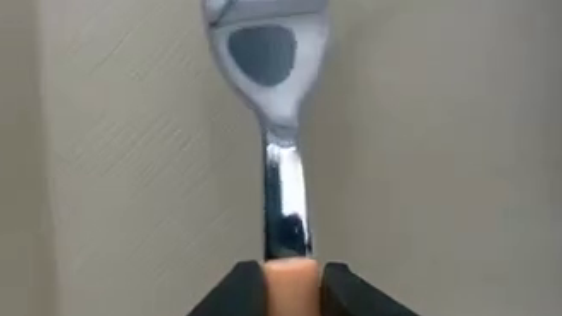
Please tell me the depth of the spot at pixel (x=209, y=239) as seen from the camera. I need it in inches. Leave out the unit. 5.5
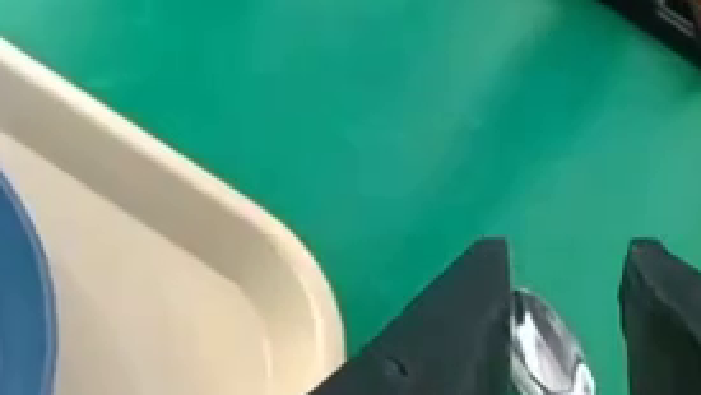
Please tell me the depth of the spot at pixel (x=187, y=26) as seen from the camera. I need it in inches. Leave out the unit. 17.0
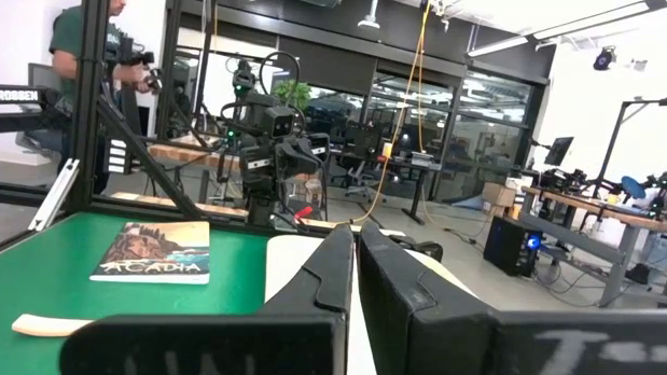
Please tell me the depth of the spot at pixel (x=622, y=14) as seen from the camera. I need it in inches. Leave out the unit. 115.3
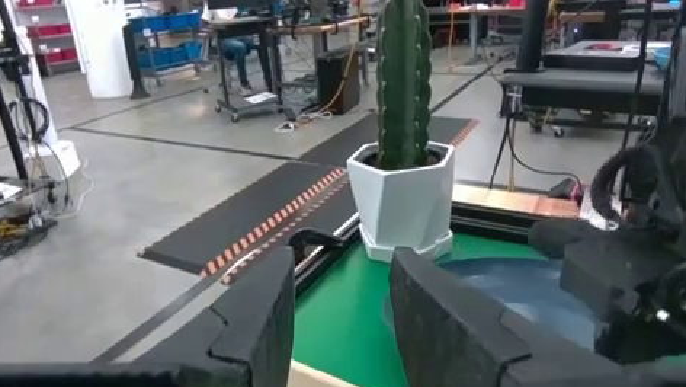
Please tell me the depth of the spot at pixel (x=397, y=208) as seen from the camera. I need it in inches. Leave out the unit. 25.3
